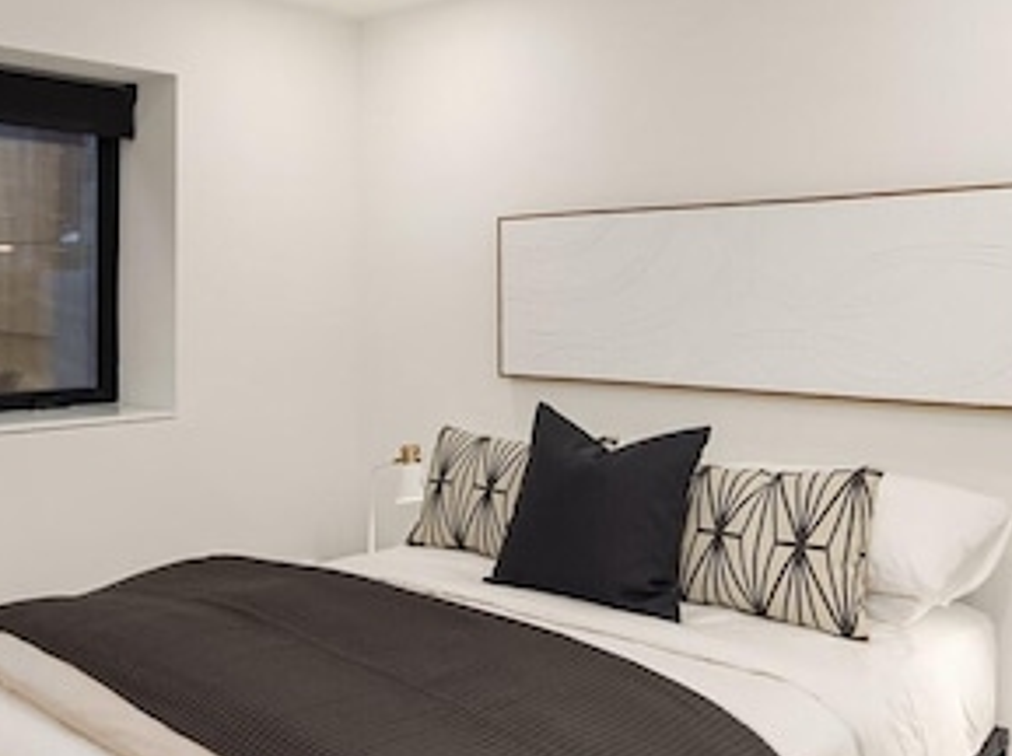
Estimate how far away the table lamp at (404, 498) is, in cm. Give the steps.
Endpoints: (416, 443), (371, 554)
Actual span ≈ 43.2 cm
Span in pixels = √((416 - 371)² + (554 - 443)²) = 120 px
Focal length ≈ 1160 px
Distance from the camera = focal length × actual span / span in pixels = 1160 × 43.2 / 120 = 417.6 cm
